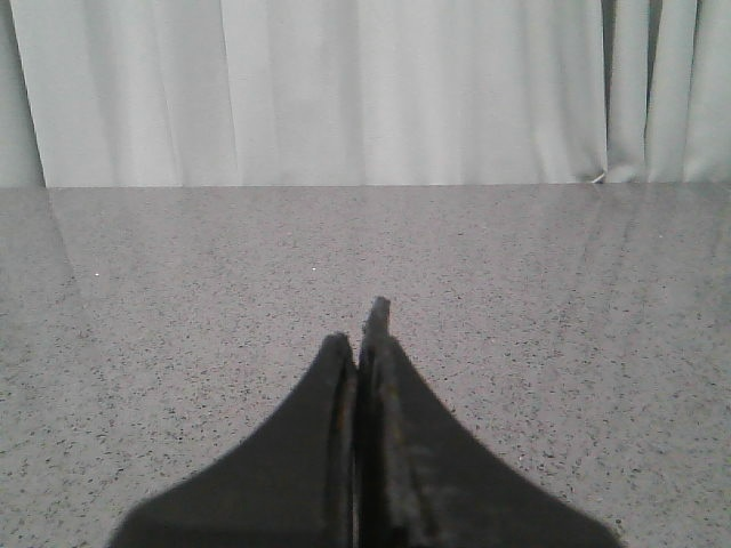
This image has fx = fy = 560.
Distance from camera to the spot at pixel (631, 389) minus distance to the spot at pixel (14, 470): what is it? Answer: 5.4 cm more distance.
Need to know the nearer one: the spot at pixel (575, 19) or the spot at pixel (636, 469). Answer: The spot at pixel (636, 469) is in front.
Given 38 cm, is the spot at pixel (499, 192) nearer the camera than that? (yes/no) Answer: No.
